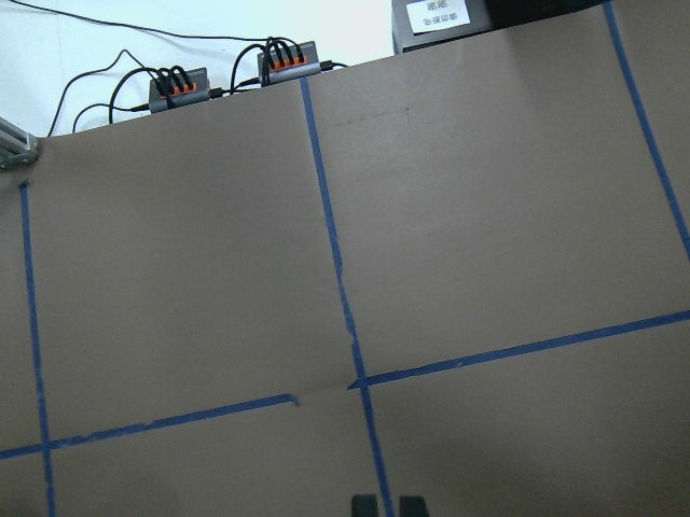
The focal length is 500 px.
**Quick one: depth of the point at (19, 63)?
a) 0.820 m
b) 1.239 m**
a

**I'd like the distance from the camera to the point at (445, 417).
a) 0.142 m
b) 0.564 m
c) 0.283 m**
b

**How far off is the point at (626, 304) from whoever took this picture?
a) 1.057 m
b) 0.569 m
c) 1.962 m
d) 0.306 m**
b

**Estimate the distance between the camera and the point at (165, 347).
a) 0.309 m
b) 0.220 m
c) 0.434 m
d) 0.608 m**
d

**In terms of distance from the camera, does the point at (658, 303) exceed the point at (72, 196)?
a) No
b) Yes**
a

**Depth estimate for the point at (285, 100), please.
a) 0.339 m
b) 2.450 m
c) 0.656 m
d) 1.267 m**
c

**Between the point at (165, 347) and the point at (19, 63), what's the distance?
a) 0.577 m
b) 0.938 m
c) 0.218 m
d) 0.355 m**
a

